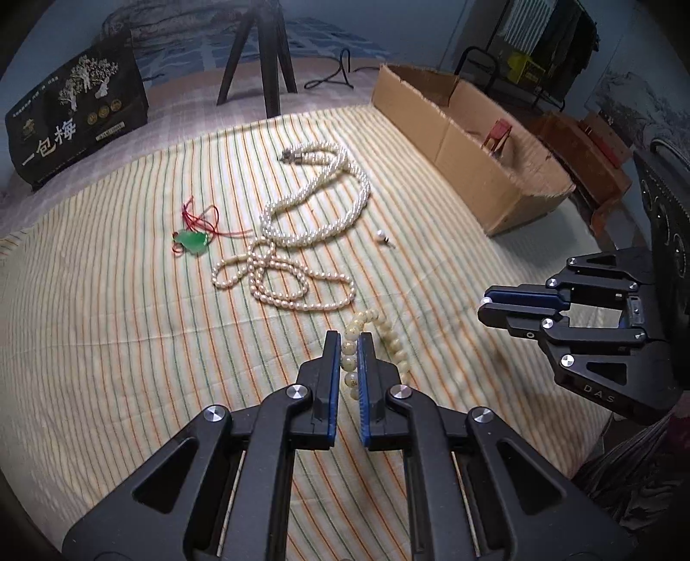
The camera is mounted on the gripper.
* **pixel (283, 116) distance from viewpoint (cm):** 26
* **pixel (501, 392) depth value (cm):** 16
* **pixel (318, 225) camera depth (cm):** 20
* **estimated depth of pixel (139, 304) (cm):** 14
